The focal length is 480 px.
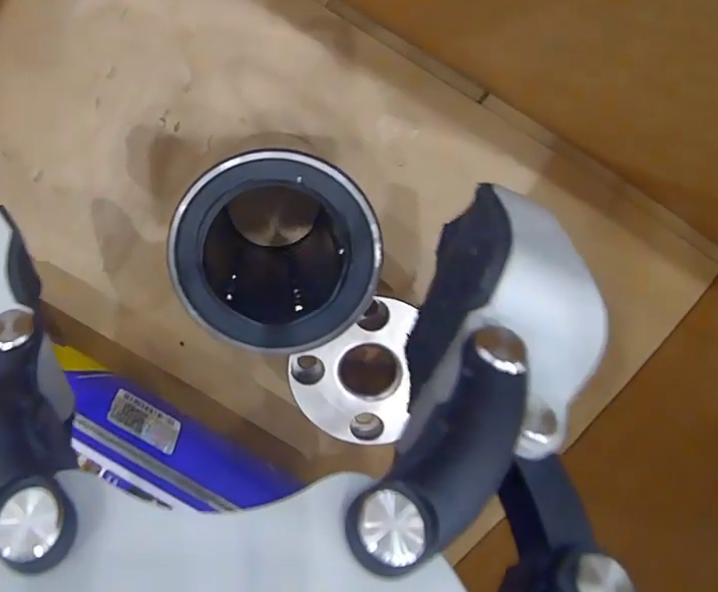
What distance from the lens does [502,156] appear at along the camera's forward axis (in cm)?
18.0

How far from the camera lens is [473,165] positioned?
0.180m

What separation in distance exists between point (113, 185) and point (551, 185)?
0.162 m

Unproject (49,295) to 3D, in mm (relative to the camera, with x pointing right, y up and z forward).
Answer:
(-124, -3, 174)

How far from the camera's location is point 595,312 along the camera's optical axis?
0.087 m

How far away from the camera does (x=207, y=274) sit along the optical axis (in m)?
0.112

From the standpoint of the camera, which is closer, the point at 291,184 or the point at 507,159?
the point at 291,184

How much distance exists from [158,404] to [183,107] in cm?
10.8

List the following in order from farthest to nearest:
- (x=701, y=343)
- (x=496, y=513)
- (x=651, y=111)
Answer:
(x=496, y=513), (x=701, y=343), (x=651, y=111)

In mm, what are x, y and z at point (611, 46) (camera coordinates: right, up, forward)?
(51, 49, 99)

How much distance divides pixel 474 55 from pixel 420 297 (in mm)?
89

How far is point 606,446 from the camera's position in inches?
8.37

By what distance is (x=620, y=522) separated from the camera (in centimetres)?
19.3

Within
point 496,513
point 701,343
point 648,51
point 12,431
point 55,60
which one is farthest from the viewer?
point 496,513

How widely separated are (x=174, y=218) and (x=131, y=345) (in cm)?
10.5

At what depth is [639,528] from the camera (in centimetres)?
18.7

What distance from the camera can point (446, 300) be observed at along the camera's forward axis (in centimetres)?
9.7

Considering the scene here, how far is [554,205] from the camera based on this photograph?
18.9cm

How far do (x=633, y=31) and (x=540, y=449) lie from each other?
0.074 m

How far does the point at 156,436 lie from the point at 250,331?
0.223ft

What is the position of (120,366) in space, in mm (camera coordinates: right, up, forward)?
(-98, -32, 189)

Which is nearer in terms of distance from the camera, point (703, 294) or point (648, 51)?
point (648, 51)

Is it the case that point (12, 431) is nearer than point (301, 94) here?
Yes
